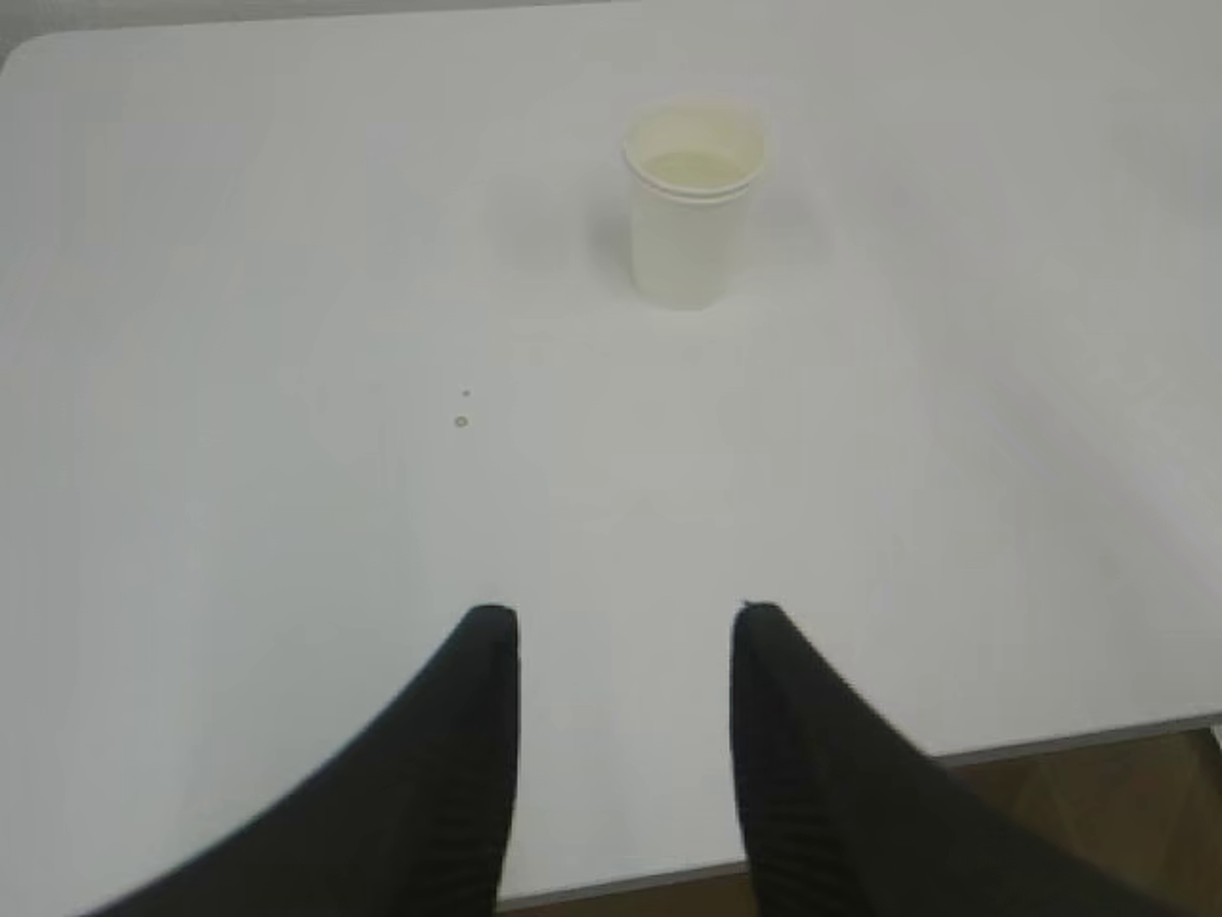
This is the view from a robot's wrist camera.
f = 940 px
- What gripper opening do I need for the paper cup near <694, 157> (m)? Answer in a sentence.
- A grasp on the paper cup near <694, 157> requires a jaw opening of about 0.053 meters.
- What's your best estimate of how long the paper cup near <694, 157> is (m)? Answer in a sentence.
- The maximum extent of the paper cup near <694, 157> is roughly 0.102 meters.
